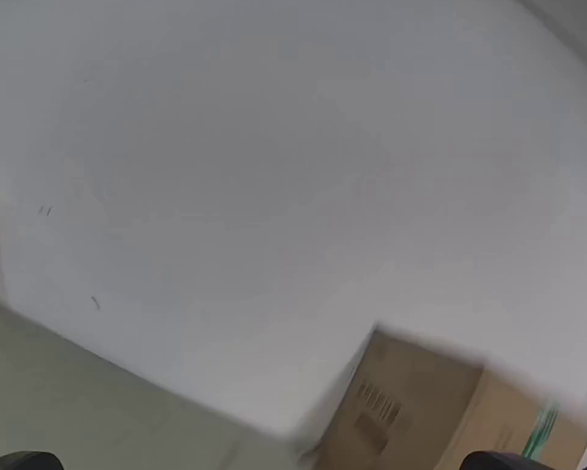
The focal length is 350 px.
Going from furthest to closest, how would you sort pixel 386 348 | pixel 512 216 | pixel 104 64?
pixel 512 216 → pixel 104 64 → pixel 386 348

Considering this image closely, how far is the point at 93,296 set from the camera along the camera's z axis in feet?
3.33

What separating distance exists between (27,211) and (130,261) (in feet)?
1.54

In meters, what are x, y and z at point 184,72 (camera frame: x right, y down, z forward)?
(-0.390, -0.628, 1.183)

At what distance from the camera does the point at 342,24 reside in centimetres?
132.3

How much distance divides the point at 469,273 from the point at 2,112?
2001 millimetres

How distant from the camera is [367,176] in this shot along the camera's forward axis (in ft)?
4.04

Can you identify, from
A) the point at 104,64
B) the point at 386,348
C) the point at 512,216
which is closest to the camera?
the point at 386,348

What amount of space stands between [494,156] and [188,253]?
51.63 inches

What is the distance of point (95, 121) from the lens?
43.41 inches

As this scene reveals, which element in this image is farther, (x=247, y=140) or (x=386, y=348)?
(x=247, y=140)

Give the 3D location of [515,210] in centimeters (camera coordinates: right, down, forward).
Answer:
(96.6, -14.3, 132.3)

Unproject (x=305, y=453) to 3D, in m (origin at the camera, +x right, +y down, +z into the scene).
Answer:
(0.057, 0.762, 1.051)

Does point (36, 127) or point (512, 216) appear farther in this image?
point (512, 216)

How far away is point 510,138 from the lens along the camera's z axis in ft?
4.51

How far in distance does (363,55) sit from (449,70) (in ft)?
1.37

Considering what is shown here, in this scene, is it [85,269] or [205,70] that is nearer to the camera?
[85,269]

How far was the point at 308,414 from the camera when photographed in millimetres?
1079

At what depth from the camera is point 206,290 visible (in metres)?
1.09

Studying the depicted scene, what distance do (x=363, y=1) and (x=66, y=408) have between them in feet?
6.10

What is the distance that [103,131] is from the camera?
1.10m

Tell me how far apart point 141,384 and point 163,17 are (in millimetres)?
1417

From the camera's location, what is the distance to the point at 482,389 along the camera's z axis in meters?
0.57
